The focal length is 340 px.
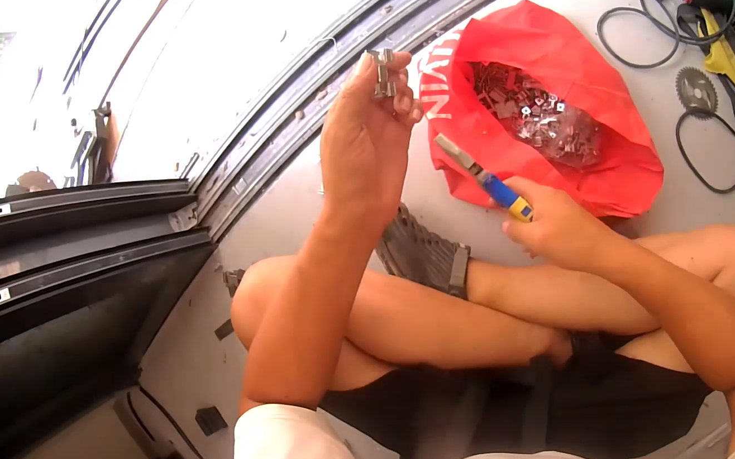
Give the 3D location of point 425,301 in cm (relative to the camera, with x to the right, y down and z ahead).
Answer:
(7.2, 9.0, 41.8)

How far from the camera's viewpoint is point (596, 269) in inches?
10.03

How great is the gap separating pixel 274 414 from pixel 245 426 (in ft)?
0.115

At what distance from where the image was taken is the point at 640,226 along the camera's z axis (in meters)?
0.418

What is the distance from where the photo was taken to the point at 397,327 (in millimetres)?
385

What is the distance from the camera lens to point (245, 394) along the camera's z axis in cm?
30.9

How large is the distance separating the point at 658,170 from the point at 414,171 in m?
0.384

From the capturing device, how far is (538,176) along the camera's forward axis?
1.178 feet

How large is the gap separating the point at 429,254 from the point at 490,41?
30.6 centimetres

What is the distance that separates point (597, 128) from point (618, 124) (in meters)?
0.054

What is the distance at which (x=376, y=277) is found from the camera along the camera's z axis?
17.14 inches

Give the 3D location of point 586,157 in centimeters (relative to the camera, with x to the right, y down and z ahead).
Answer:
(32.4, -11.5, 43.3)

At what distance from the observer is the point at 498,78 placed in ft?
1.593

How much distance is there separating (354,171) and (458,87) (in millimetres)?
256

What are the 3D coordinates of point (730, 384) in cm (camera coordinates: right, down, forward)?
(32.9, 14.2, 15.4)

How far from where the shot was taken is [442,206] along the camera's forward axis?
1.799 ft

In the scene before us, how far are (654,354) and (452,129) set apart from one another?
0.399 meters

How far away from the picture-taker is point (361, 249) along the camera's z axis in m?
0.294
